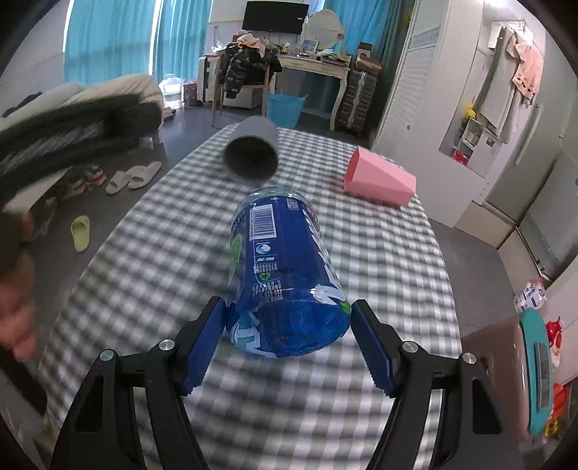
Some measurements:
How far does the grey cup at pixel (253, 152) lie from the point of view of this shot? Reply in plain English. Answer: Looks like 31.4 cm.
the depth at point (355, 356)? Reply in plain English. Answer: Somewhere near 15.4 cm.
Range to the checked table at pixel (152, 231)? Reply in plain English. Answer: Around 20.6 cm.
